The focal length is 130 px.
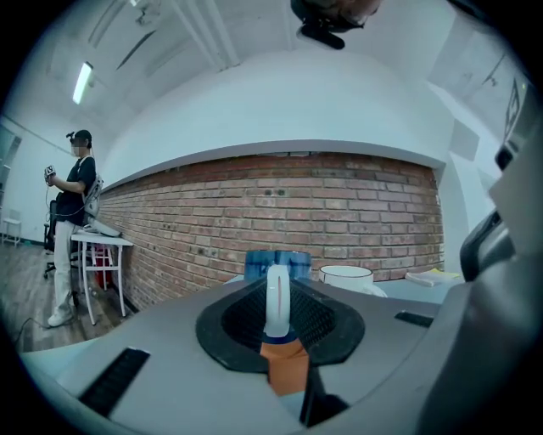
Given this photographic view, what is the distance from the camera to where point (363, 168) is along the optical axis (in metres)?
0.598

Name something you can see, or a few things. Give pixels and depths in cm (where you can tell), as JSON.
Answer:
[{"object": "person", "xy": [69, 223]}, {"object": "white table", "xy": [101, 254]}, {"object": "brick wall", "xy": [322, 212], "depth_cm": 59.7}, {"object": "white cup", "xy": [344, 275]}]

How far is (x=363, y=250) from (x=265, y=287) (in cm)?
61.8

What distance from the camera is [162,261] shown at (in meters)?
0.717

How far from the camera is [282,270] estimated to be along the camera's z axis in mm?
106

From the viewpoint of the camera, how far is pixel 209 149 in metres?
0.639

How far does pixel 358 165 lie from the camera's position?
60.6cm

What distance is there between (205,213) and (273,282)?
742 mm

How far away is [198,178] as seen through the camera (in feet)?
2.554

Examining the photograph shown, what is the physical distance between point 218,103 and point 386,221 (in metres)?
1.343

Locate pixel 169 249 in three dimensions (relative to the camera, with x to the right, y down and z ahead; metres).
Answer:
(-0.717, 0.222, 0.722)

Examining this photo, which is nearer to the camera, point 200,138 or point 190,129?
point 200,138

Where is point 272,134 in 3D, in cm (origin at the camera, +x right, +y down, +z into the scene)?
(-0.6, -41.0, 57.5)

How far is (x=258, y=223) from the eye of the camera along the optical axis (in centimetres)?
64.4

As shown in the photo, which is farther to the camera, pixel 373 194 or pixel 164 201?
pixel 164 201

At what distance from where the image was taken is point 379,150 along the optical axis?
0.505 meters

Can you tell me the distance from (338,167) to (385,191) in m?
0.293

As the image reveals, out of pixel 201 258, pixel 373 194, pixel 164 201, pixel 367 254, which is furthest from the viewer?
pixel 164 201
